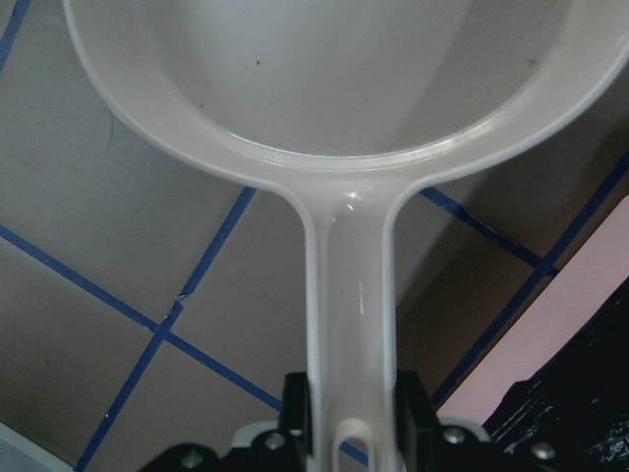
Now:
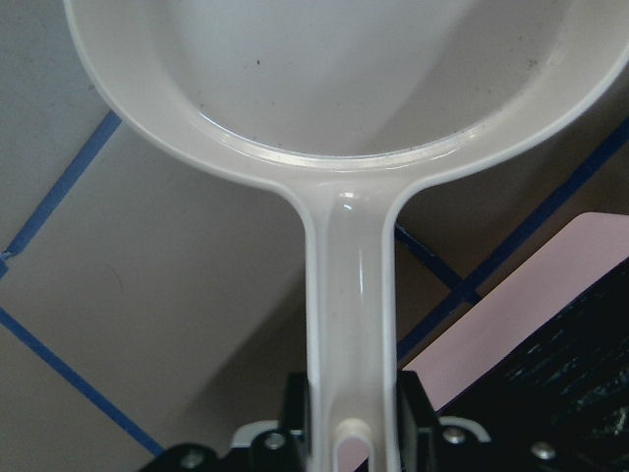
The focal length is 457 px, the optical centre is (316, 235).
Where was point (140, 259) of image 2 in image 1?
[286, 283]
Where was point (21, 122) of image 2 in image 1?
[182, 194]
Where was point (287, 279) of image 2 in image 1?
[404, 280]
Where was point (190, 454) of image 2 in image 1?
on the gripper
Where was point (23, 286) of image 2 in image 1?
[196, 318]
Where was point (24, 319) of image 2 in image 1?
[199, 343]
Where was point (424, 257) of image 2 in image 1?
[509, 246]
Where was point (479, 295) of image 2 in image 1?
[556, 269]
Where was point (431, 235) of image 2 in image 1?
[513, 229]
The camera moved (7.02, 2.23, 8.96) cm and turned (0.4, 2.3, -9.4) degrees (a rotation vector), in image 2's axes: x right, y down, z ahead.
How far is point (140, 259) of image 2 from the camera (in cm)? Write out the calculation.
In image 1: (286, 283)
Lens distortion: small
Corrected for the turn = (286, 283) rotated by (-0.4, -2.3, 9.4) degrees = (260, 279)
Shift in x = 260 - 140 = 120 px
Pixels from centre = 260 - 316 = -56 px
Depth = (focal length * move right - pixels from centre * move ahead) / shift = (457 * 7.02 - (-56) * 8.96) / 120 = (3208.14 - (-501.76)) / 120 = 3709.9 / 120 = 30.9 cm
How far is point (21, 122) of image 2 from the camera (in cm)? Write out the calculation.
In image 1: (182, 194)
Lens distortion: small
Corrected for the turn = (182, 194) rotated by (-0.4, -2.3, 9.4) degrees = (170, 174)
Shift in x = 170 - 21 = 149 px
Pixels from centre = 170 - 316 = -146 px
Depth = (focal length * move right - pixels from centre * move ahead) / shift = (457 * 7.02 - (-146) * 8.96) / 149 = (3208.14 - (-1308.16)) / 149 = 4516.3 / 149 = 30.3 cm
